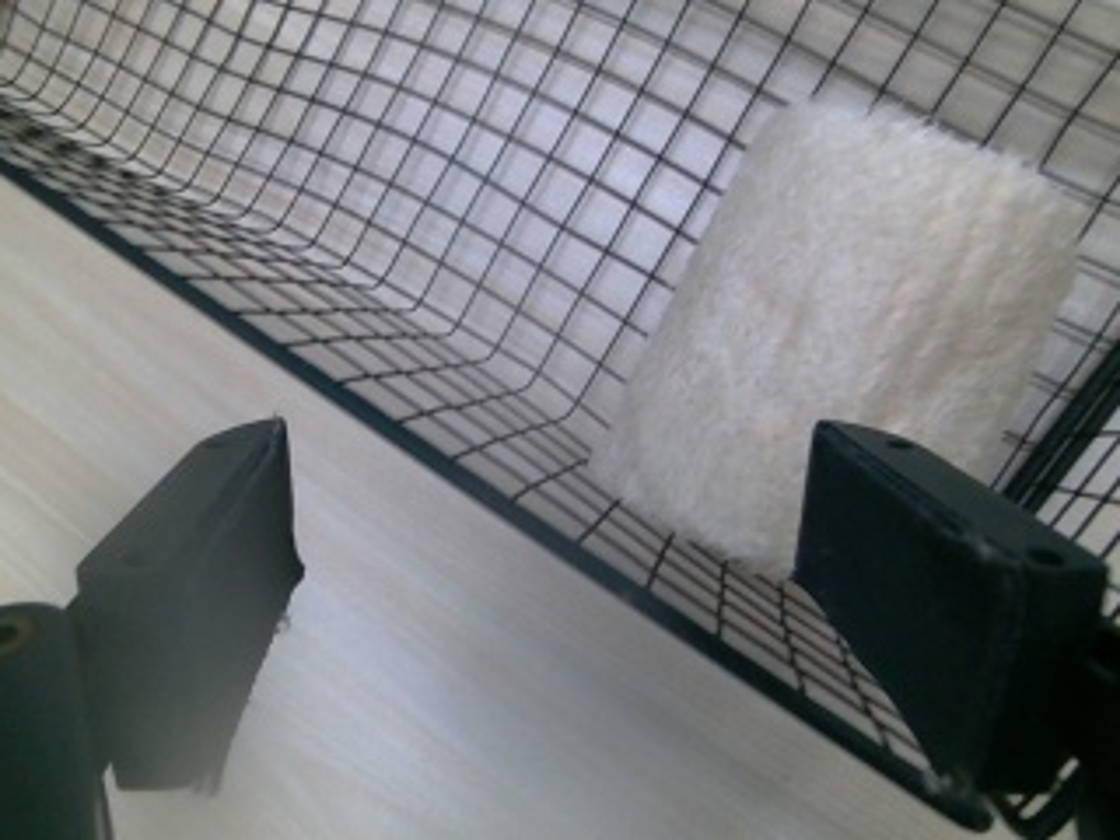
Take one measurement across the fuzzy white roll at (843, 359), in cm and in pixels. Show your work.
Real size ~ 7.5 cm
Edges: (740, 568), (954, 139)
Apparent size = sqrt((954 - 740)**2 + (568 - 139)**2) = 479 px
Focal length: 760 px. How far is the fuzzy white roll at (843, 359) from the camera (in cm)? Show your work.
Distance = focal length * real size / apparent size = 760 * 7.5 / 479 = 11.9 cm
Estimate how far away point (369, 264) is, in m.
0.222
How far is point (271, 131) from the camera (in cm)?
23.5
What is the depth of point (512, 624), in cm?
20.6
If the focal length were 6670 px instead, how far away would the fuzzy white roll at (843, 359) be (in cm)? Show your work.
Distance = focal length * real size / apparent size = 6670 * 7.5 / 479 = 104.4 cm
